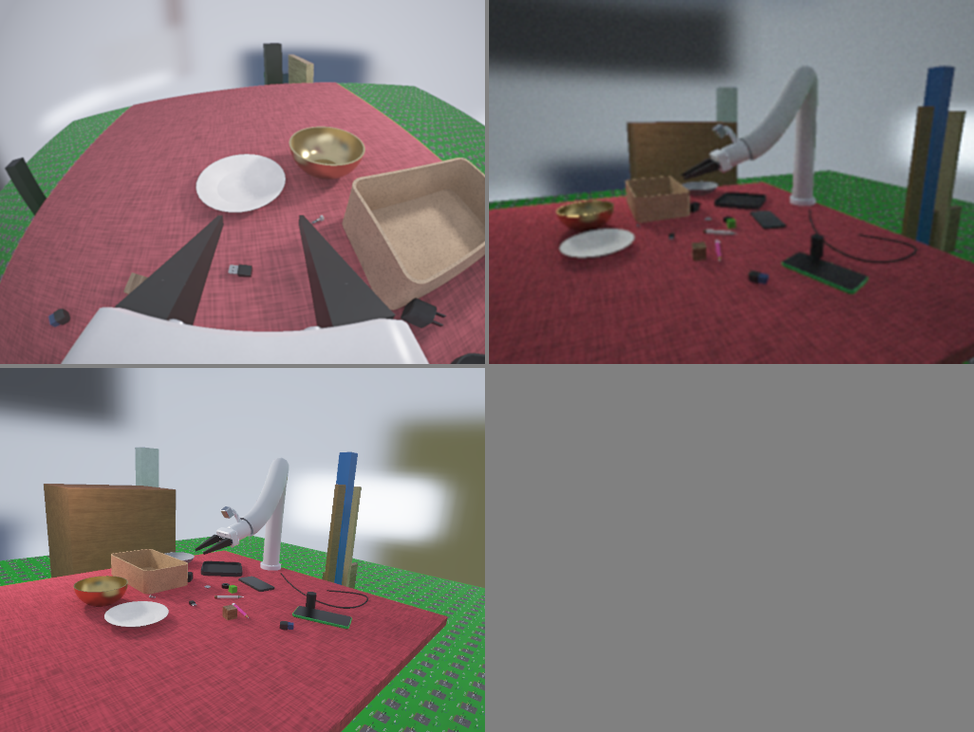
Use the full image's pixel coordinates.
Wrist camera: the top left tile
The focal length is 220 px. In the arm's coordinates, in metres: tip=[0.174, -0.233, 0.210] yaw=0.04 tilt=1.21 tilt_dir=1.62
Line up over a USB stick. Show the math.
USB stick: pixel (241, 270)
Going straight down, the gripper lands at: (270, 299)
Error right in the image ≈ -0.036 m
Error up in the image ≈ 0.036 m
Image right, in the arm's axes = (cos(yaw), sin(yaw)) = (cos(0.04), sin(0.04)) = (0.999, 0.040)
Image up, in the arm's axes = (-sin(yaw), cos(yaw)) = (-0.040, 0.999)
Move = error right * image right + error up * image up = -0.036 * (0.999, 0.040) + 0.036 * (-0.040, 0.999) = (-0.037, 0.035) m
Target = tip + move = (0.174, -0.233) + (-0.037, 0.035) = (0.137, -0.198) m
Length of the move = sqrt((-0.037)^2 + 0.035^2) = 0.051 m
Already lined up (within 0.02 m)? 0.051 >= 0.02, so no
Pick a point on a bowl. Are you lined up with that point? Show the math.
Bowl: pixel (326, 152)
Going straight down, the gripper lands at: (270, 299)
Error right in the image ≈ 0.125 m
Error up in the image ≈ 0.303 m
Image right, in the arm's axes = (cos(yaw), sin(yaw)) = (cos(0.04), sin(0.04)) = (0.999, 0.040)
Image up, in the arm's axes = (-sin(yaw), cos(yaw)) = (-0.040, 0.999)
Move = error right * image right + error up * image up = 0.125 * (0.999, 0.040) + 0.303 * (-0.040, 0.999) = (0.113, 0.308) m
Target = tip + move = (0.174, -0.233) + (0.113, 0.308) = (0.287, 0.075) m
Length of the move = sqrt(0.113^2 + 0.308^2) = 0.328 m
Lined up (within 0.02 m)? 0.328 >= 0.02, so no
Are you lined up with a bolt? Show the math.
Bolt: pixel (320, 219)
Going straight down, the gripper lands at: (270, 299)
Error right in the image ≈ 0.078 m
Error up in the image ≈ 0.122 m
Image right, in the arm's axes = (cos(yaw), sin(yaw)) = (cos(0.04), sin(0.04)) = (0.999, 0.040)
Image up, in the arm's axes = (-sin(yaw), cos(yaw)) = (-0.040, 0.999)
Move = error right * image right + error up * image up = 0.078 * (0.999, 0.040) + 0.122 * (-0.040, 0.999) = (0.073, 0.125) m
Target = tip + move = (0.174, -0.233) + (0.073, 0.125) = (0.247, -0.108) m
Length of the move = sqrt(0.073^2 + 0.125^2) = 0.145 m
Lined up (within 0.02 m)? 0.145 >= 0.02, so no
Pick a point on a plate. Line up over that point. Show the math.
Plate: pixel (241, 183)
Going straight down, the gripper lands at: (270, 299)
Error right in the image ≈ -0.052 m
Error up in the image ≈ 0.217 m
Image right, in the arm's axes = (cos(yaw), sin(yaw)) = (cos(0.04), sin(0.04)) = (0.999, 0.040)
Image up, in the arm's axes = (-sin(yaw), cos(yaw)) = (-0.040, 0.999)
Move = error right * image right + error up * image up = -0.052 * (0.999, 0.040) + 0.217 * (-0.040, 0.999) = (-0.061, 0.215) m
Target = tip + move = (0.174, -0.233) + (-0.061, 0.215) = (0.113, -0.018) m
Length of the move = sqrt((-0.061)^2 + 0.215^2) = 0.223 m
Already lined up (within 0.02 m)? 0.223 >= 0.02, so no
